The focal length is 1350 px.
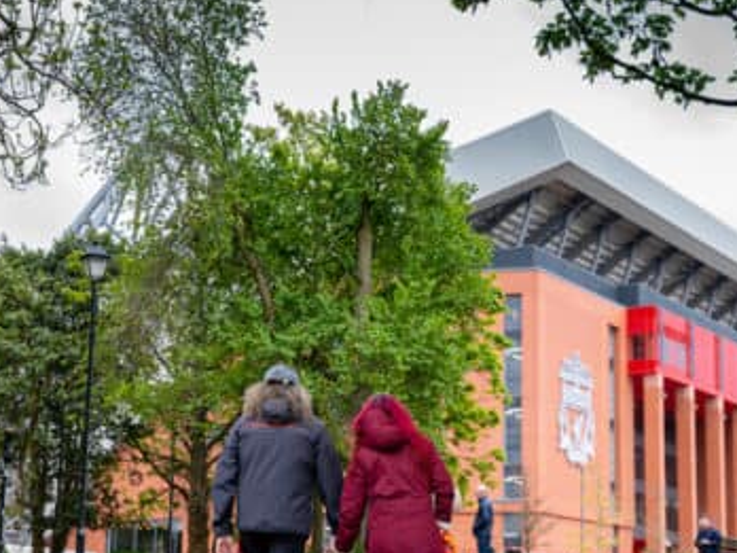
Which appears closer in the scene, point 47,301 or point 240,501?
point 240,501

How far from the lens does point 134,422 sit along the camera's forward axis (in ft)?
140

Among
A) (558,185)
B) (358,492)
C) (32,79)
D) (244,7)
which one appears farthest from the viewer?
(558,185)

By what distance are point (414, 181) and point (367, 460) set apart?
23.8 metres

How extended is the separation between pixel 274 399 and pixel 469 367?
80.1 ft

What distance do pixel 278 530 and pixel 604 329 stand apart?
70265mm

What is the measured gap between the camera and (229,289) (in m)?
32.1

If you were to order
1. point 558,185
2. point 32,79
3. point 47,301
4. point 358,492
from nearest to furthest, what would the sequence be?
point 358,492
point 32,79
point 47,301
point 558,185

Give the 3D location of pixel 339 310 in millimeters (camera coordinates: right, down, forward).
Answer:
(-625, 746, 29747)

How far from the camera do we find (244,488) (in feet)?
25.7

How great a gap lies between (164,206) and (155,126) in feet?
6.41

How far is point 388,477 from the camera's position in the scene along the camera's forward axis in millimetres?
7773

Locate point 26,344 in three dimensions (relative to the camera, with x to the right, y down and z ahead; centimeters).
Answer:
(-1006, 200, 4037)

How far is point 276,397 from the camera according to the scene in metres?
7.98

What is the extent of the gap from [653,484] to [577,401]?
30.9 ft

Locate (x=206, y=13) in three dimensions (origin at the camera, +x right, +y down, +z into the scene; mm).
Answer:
(-3444, -5595, 29167)

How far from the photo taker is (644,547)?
77.8 meters

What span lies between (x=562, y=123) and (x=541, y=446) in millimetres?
20015

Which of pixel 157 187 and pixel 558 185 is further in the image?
pixel 558 185

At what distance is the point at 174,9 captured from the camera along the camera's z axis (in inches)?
1139

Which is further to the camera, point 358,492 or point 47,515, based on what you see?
point 47,515

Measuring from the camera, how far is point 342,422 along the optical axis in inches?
1162

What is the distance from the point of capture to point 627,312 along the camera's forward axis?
79.0 meters
